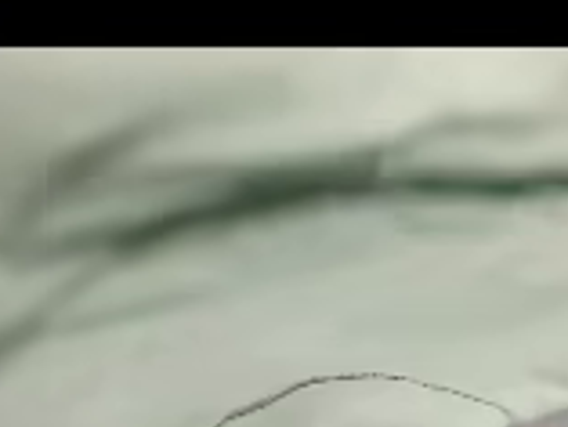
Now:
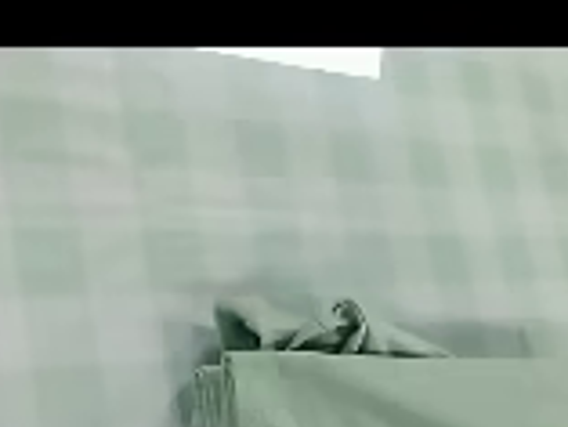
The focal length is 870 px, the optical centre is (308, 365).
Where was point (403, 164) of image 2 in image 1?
out of view
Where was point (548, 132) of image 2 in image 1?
out of view
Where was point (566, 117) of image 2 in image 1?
out of view
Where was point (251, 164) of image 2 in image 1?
out of view
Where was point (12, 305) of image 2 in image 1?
out of view
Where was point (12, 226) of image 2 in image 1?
out of view
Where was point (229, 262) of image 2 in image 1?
out of view
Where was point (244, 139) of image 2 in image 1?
out of view
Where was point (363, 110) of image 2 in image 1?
out of view
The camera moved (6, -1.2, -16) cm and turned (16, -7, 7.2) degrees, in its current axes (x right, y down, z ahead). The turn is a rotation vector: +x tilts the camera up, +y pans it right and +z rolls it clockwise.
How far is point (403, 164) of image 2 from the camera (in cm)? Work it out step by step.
Match in image 1: out of view, so can't triangulate
Estimated depth ≈ 64.9 cm
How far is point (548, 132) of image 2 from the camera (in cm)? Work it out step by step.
Match in image 1: out of view, so can't triangulate
Estimated depth ≈ 76.4 cm
